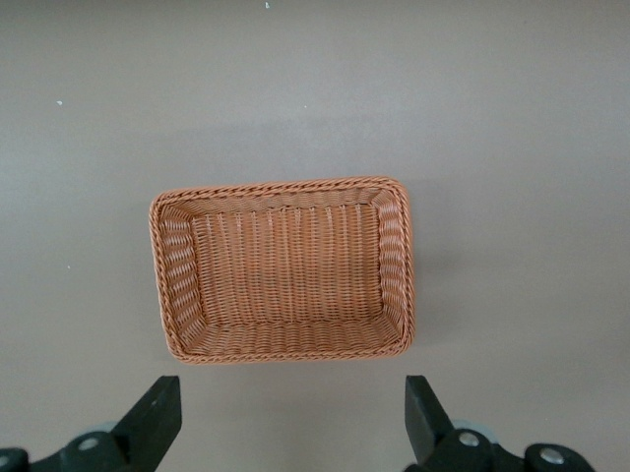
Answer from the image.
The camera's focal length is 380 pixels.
How far forward is the brown basket located at (285, 270), measured from the fingertips along where the gripper points?
(a) 399 millimetres (b) 1604 millimetres (c) 800 millimetres
a
How far across, left or right, is the brown basket located at (285, 270) from the jaws?
(a) 38 millimetres to the right (b) 38 millimetres to the left
b
